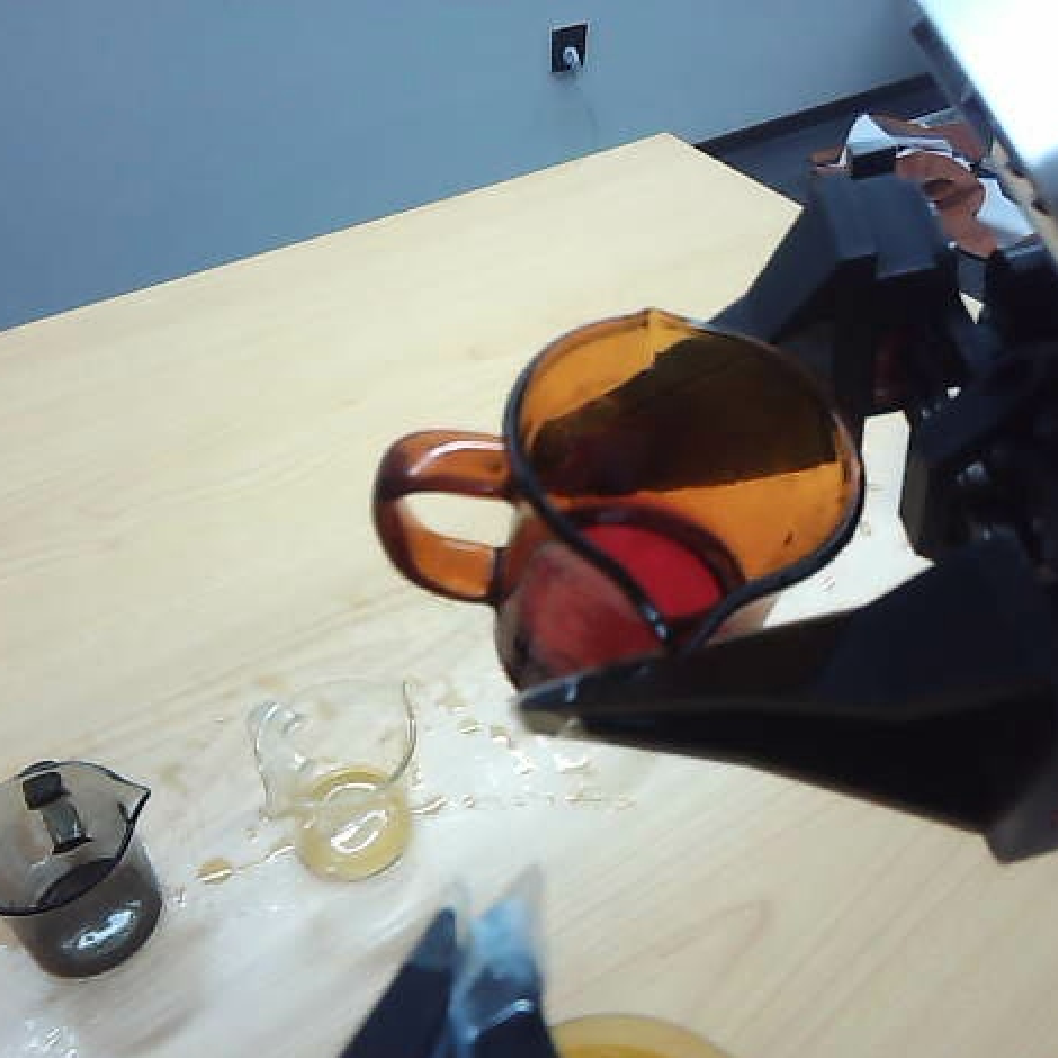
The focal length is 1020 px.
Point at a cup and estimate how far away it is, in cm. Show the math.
Location: (674, 462)
Edges: (470, 600), (817, 382)
Apparent size = sqrt((817 - 470)^2 + (600 - 382)^2) = 410 px
Physical size: about 7.4 cm
Depth = focal length * physical size / apparent size = 1020 * 7.4 / 410 = 18.4 cm
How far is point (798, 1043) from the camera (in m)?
0.375
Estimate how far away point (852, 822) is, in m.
0.440
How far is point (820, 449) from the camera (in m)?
0.172
